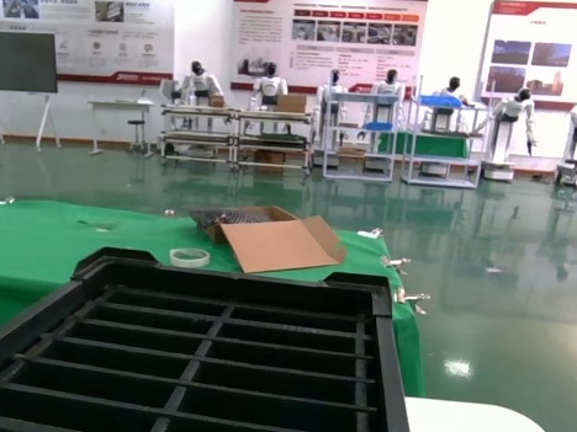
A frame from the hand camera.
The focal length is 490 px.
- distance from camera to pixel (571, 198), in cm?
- Pixel (571, 198) sits 567.1 cm from the camera.
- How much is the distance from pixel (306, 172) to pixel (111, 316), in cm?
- Pixel (306, 172) and pixel (111, 316) sit about 559.5 cm from each other.
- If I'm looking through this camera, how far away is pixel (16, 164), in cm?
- Measured from the camera, pixel (16, 164) is 539.3 cm away.
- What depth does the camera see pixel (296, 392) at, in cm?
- Relative to the camera, pixel (296, 392) sits at a depth of 38.9 cm.
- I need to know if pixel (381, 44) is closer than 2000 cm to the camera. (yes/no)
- yes
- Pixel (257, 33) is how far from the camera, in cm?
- Looking through the camera, pixel (257, 33) is about 635.4 cm away.
